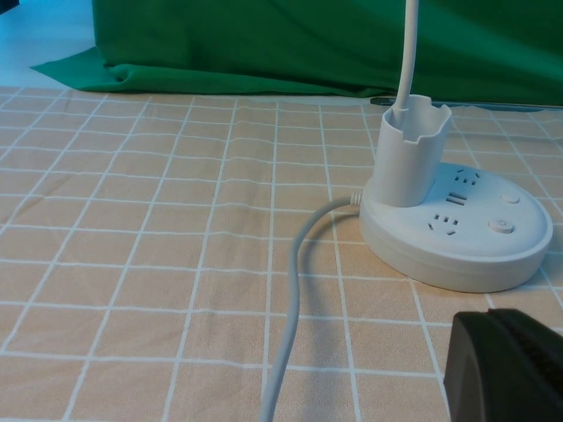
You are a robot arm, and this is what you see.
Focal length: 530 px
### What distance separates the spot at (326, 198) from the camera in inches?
17 inches, roughly.

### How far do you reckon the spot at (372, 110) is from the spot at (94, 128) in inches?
It's about 12 inches.

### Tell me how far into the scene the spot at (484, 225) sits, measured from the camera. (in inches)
Roughly 14 inches.

